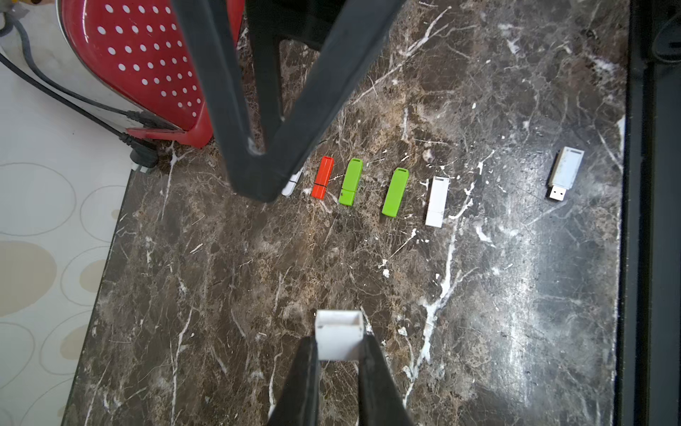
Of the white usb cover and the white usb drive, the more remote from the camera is the white usb drive.
